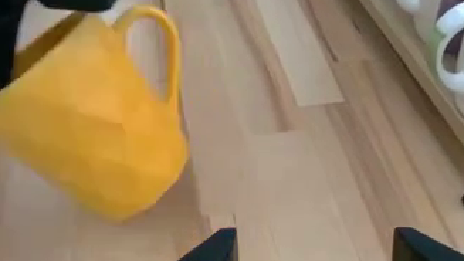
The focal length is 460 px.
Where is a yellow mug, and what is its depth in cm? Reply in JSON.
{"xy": [80, 119], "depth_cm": 22.8}
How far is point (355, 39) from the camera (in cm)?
45.0
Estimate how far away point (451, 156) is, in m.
0.362
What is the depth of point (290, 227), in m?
0.308
